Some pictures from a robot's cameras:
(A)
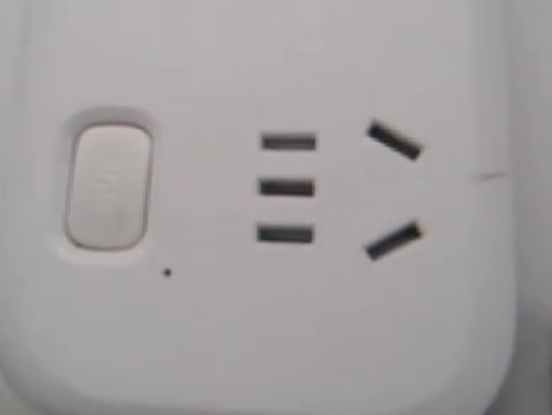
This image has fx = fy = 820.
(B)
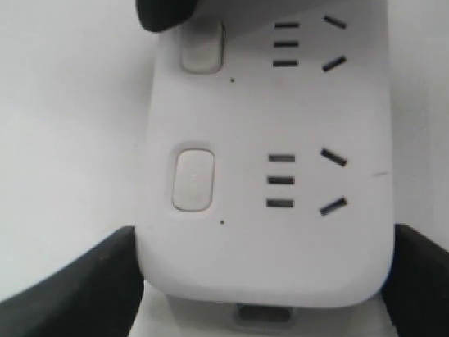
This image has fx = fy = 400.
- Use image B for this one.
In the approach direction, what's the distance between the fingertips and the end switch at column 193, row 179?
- 0.6 centimeters
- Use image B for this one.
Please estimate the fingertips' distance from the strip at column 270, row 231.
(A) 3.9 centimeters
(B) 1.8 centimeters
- B
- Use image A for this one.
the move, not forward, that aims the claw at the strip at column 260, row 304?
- Right by 0.1 centimeters, up by 1.4 centimeters
